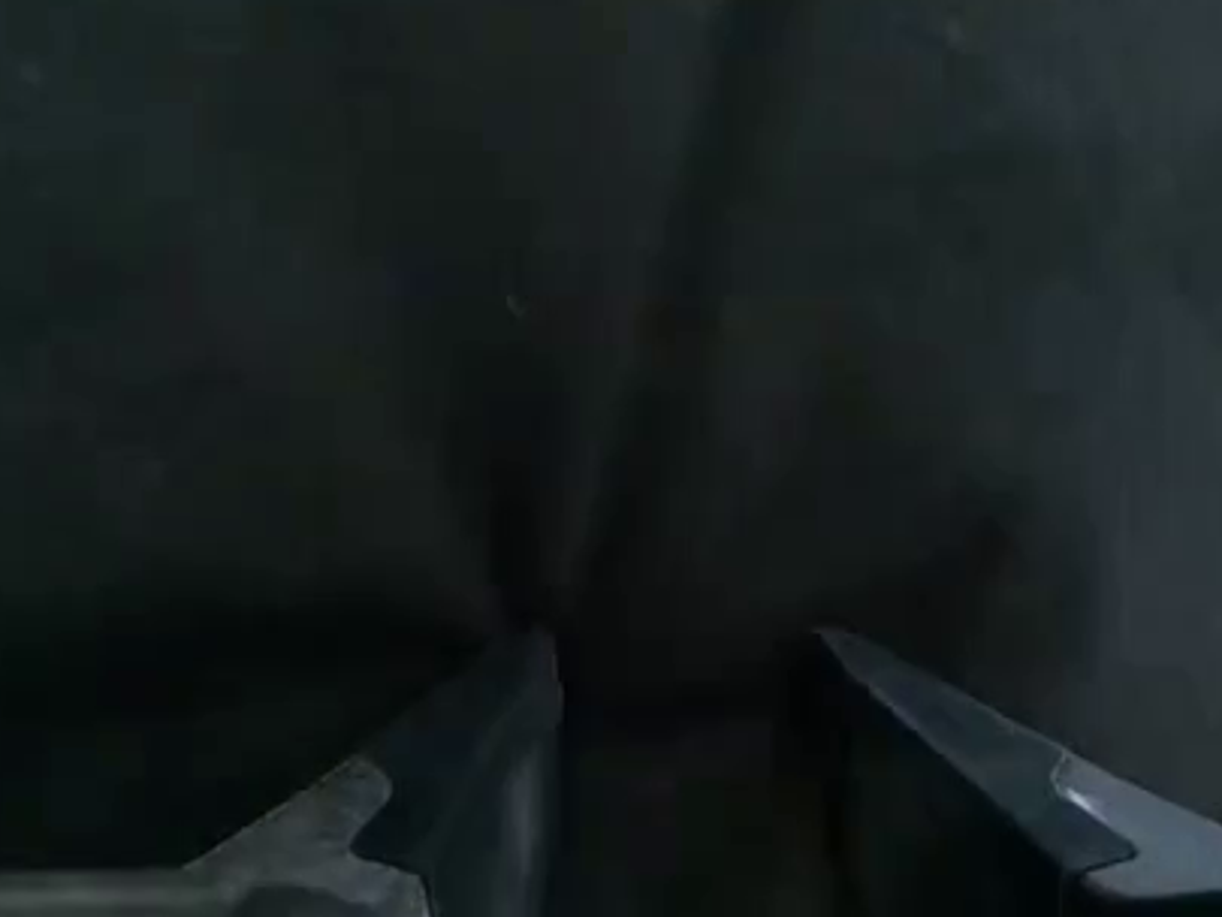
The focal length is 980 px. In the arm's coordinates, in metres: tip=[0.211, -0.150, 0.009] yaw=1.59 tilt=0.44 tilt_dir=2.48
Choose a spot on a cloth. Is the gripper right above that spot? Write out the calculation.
Cloth: pixel (671, 698)
Spot straight below the gripper: (678, 681)
Error right in the picture ~ -0.001 m
Error up in the picture ~ -0.001 m
Picture right, in the arm's axes = (cos(yaw), sin(yaw)) = (cos(1.59), sin(1.59)) = (-0.019, 1.000)
Picture up, in the arm's axes = (-sin(yaw), cos(yaw)) = (-1.000, -0.019)
Move = error right * picture right + error up * picture up = -0.001 * (-0.019, 1.000) + (-0.001) * (-1.000, -0.019) = (0.001, -0.001) m
Goal = tip + move = (0.211, -0.150) + (0.001, -0.001) = (0.212, -0.151) m
Length of the move = sqrt(0.001**2 + (-0.001)**2) = 0.001 m
Lined up (within 0.02 m)? 0.001 < 0.02, so yes
